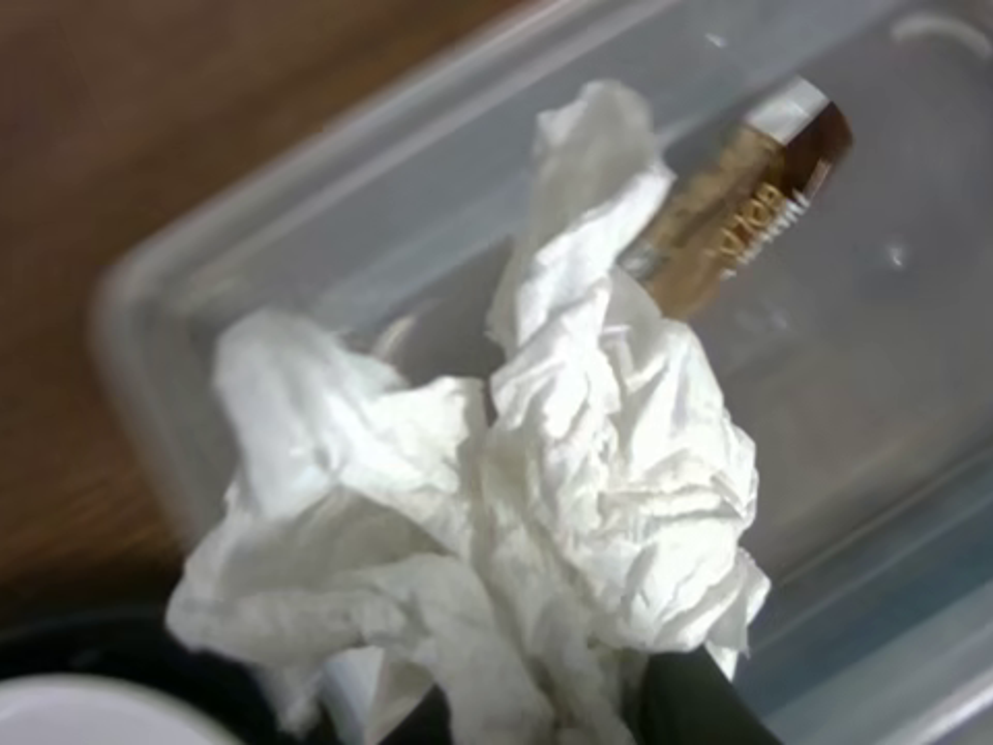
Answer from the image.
Suppose the image is cut down the middle and the two halves trade places. Would the gold-brown wrapper then sit in the left-hand half?
Yes
Which way should the gripper drift, right or left, to steer clear of the gold-brown wrapper?
Left
